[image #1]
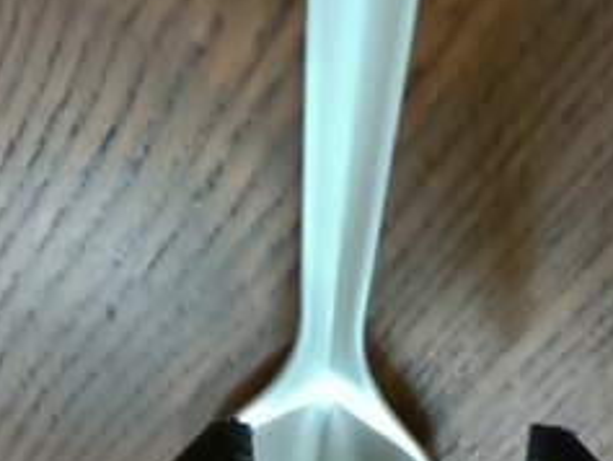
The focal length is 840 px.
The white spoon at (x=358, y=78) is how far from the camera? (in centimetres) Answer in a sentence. Along the camera's viewing axis, the white spoon at (x=358, y=78) is 8.8 centimeters out.
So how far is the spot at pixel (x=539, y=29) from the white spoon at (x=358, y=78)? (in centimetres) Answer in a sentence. Taking depth into account, the spot at pixel (x=539, y=29) and the white spoon at (x=358, y=78) are 2.0 centimeters apart.
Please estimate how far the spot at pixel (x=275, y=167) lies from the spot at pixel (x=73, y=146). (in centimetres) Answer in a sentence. Measured in 3D, the distance from the spot at pixel (x=275, y=167) to the spot at pixel (x=73, y=146) is 2.3 centimeters.
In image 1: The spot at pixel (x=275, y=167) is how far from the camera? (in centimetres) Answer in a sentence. The distance between the lens and the spot at pixel (x=275, y=167) is 9.7 centimeters.
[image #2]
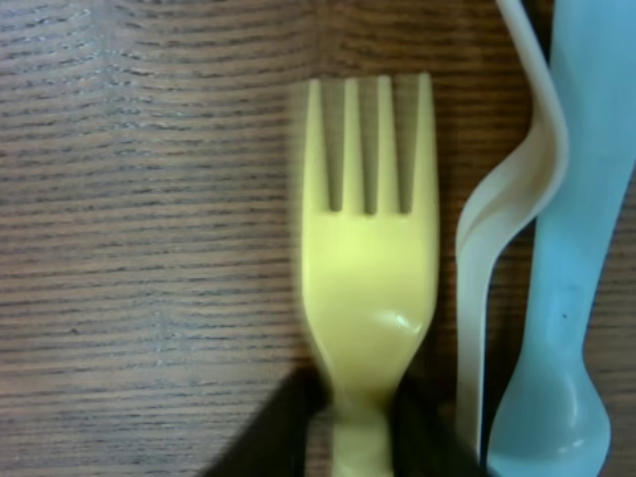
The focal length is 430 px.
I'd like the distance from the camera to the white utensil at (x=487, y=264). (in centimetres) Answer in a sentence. The distance between the lens and the white utensil at (x=487, y=264) is 7.5 centimeters.
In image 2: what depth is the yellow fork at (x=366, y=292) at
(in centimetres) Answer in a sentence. The camera is separated from the yellow fork at (x=366, y=292) by 7.9 centimeters.
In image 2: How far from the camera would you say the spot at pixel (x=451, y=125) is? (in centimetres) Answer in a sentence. The camera sees the spot at pixel (x=451, y=125) at a depth of 7.5 centimeters.
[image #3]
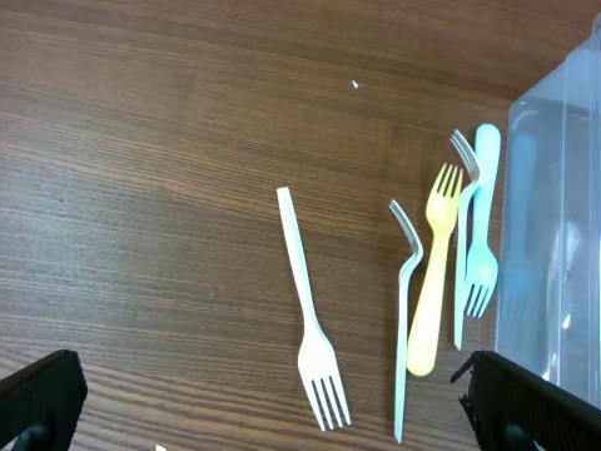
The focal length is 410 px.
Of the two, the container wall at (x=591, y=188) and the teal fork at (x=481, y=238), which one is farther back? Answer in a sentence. Of the container wall at (x=591, y=188) and the teal fork at (x=481, y=238), the one farther from the camera is the teal fork.
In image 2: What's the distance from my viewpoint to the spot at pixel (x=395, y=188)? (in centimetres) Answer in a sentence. The depth of the spot at pixel (x=395, y=188) is 7.5 centimeters.
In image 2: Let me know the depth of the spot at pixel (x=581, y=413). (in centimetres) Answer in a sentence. Along the camera's viewing axis, the spot at pixel (x=581, y=413) is 8.5 centimeters out.
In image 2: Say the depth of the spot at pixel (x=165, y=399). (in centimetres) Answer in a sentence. Looking through the camera, the spot at pixel (x=165, y=399) is about 10.1 centimeters away.
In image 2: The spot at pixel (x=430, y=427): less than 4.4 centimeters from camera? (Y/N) N
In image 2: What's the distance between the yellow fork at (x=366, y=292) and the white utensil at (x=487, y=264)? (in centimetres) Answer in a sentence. The actual distance between the yellow fork at (x=366, y=292) and the white utensil at (x=487, y=264) is close to 2.2 centimeters.
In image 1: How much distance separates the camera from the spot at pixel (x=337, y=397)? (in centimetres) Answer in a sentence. The spot at pixel (x=337, y=397) lies at roughly 11.0 centimeters from the camera.
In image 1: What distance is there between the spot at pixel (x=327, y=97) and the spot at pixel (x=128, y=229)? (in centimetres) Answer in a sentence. The real-world distance between the spot at pixel (x=327, y=97) and the spot at pixel (x=128, y=229) is approximately 3.1 centimeters.
